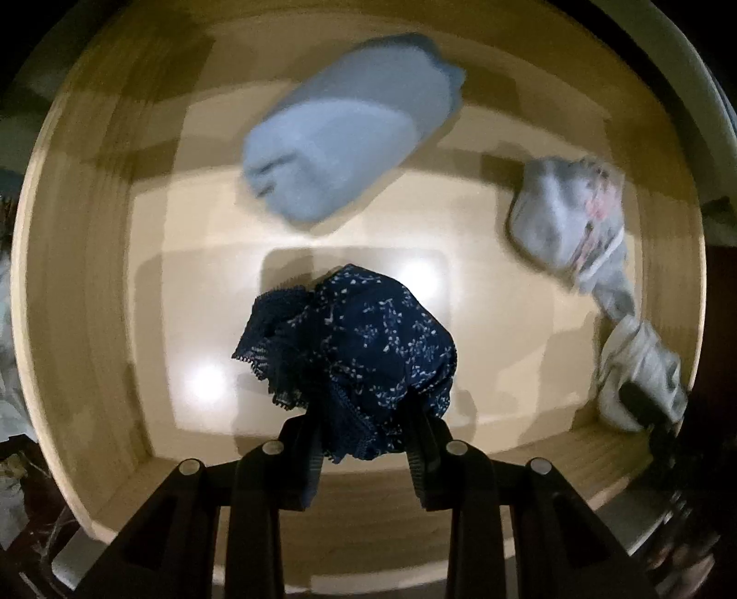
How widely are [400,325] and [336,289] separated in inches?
0.97

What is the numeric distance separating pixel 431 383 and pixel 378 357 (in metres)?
0.024

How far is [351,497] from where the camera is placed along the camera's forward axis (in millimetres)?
121

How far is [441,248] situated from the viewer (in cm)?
12.2

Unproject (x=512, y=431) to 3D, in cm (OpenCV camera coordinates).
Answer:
(8.8, 6.8, 14.3)

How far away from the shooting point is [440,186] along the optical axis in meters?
0.118

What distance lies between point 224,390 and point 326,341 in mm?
64

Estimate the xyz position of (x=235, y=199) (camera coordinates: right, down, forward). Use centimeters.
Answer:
(-5.6, -5.1, 10.6)

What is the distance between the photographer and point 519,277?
0.424 feet

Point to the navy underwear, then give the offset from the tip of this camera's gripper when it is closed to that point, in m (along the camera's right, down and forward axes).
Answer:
[369, 360], offset (0.002, -0.021, -0.039)

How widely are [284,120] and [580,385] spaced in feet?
0.703

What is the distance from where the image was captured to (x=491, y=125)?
0.116 m

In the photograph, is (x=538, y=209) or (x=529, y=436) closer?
(x=538, y=209)

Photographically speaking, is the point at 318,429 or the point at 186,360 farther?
the point at 186,360

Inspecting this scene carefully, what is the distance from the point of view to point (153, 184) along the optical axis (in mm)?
97

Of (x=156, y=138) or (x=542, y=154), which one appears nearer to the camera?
(x=156, y=138)

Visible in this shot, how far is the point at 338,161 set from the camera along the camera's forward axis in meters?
0.070

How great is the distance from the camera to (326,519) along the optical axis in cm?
10.5
